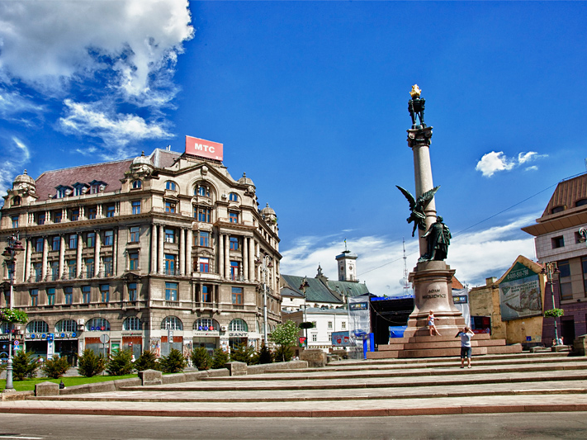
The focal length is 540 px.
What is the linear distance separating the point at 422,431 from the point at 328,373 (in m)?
13.0

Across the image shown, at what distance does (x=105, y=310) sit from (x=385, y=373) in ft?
149

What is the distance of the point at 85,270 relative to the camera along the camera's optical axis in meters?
62.2

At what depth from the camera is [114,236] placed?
61994 millimetres

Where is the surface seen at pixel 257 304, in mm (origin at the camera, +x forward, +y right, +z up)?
(68150, -4605, -10635)

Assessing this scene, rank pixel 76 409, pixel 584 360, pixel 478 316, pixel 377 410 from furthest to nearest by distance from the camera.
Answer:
pixel 478 316, pixel 584 360, pixel 76 409, pixel 377 410

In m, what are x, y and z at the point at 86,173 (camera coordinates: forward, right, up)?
(70.85, -27.45, 6.12)

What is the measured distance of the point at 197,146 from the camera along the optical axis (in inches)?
2682

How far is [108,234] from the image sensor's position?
6284cm

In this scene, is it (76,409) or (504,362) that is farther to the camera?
(504,362)

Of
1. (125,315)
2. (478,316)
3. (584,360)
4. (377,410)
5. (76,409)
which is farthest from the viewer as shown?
(478,316)

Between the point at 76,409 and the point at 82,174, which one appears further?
the point at 82,174

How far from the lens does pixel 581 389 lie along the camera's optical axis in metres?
14.4

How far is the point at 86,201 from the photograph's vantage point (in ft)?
209

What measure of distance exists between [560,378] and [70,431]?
14.2 meters

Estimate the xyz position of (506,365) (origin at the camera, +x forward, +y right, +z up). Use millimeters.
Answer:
(21689, 8446, -5768)

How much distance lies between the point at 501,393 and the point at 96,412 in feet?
38.5

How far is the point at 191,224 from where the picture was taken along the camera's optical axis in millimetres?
63045

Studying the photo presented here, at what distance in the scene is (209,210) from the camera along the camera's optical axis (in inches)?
2593

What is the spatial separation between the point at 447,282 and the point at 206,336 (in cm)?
3737

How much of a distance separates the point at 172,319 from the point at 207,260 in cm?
831

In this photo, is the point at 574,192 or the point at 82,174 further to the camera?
the point at 82,174

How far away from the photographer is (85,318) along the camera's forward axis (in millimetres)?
59614
